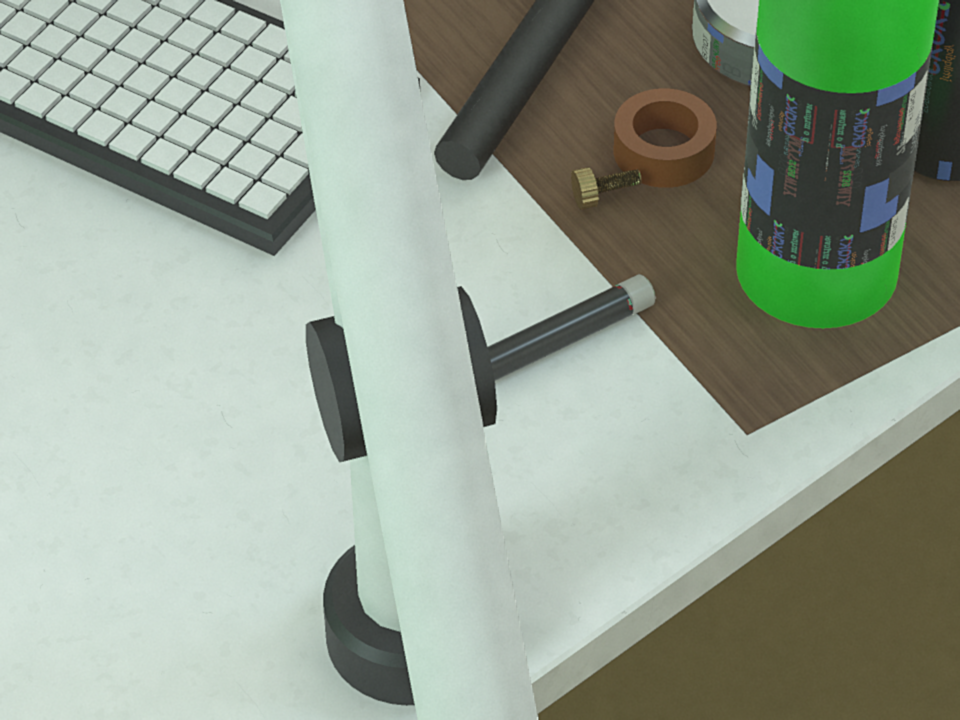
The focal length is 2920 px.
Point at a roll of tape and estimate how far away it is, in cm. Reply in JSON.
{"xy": [665, 116], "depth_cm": 143.4}
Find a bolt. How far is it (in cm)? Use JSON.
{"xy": [594, 186], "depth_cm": 139.2}
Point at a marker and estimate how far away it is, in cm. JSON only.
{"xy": [570, 325], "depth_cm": 133.6}
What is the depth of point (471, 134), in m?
1.403
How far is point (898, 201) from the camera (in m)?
1.309
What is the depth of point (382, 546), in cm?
115.9
